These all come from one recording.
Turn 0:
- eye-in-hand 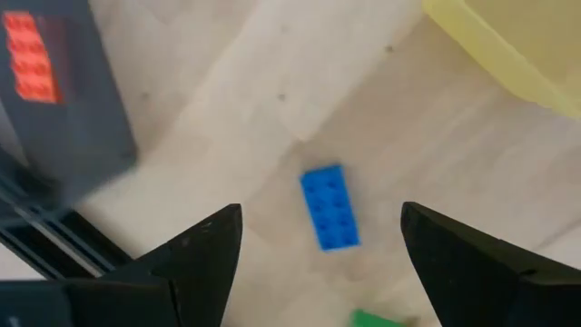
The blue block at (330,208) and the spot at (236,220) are 0.137 meters apart.
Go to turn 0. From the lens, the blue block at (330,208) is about 0.224 meters away.
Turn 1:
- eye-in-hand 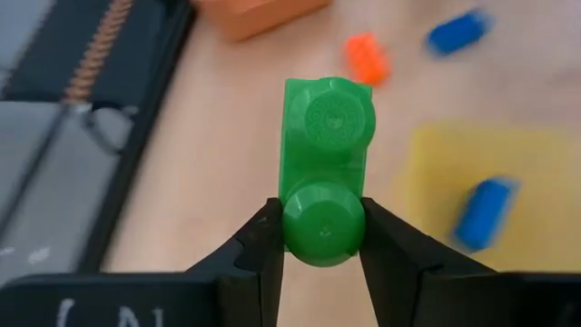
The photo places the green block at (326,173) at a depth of 0.093 meters.
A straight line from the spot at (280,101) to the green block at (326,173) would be 0.266 meters long.
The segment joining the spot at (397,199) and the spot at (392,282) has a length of 0.227 meters.
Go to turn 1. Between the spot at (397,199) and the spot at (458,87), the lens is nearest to the spot at (397,199).
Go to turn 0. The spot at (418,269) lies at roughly 0.094 meters from the camera.
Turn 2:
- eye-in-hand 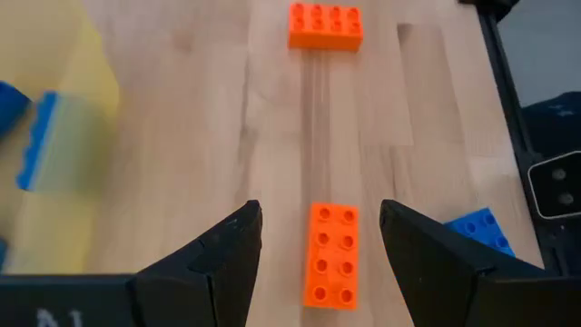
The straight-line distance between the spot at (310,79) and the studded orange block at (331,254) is 0.143 meters.
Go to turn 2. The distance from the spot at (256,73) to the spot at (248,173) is 0.087 meters.
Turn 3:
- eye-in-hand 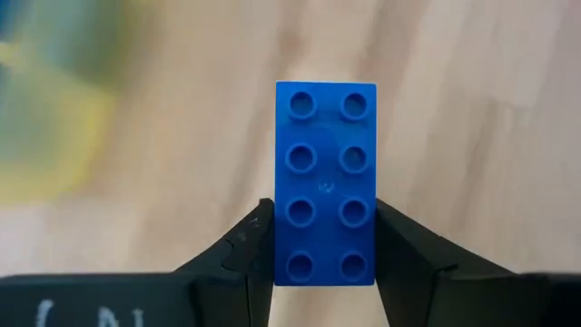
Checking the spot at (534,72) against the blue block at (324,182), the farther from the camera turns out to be the spot at (534,72).
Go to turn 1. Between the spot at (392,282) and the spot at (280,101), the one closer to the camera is the spot at (392,282).
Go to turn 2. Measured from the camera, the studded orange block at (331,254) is 0.179 meters away.
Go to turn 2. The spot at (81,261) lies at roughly 0.180 meters from the camera.
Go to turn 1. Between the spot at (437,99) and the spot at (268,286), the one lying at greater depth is the spot at (437,99).
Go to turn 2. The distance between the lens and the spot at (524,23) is 0.304 meters.
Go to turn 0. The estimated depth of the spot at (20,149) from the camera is 0.274 meters.
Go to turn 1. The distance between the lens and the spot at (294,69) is 0.365 meters.
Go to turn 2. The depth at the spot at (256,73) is 0.242 meters.
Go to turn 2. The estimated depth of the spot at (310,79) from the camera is 0.246 meters.
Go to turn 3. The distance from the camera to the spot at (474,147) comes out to 0.154 meters.
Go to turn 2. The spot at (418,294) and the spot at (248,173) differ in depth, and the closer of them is the spot at (418,294).
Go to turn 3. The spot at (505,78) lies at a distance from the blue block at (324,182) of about 0.130 meters.
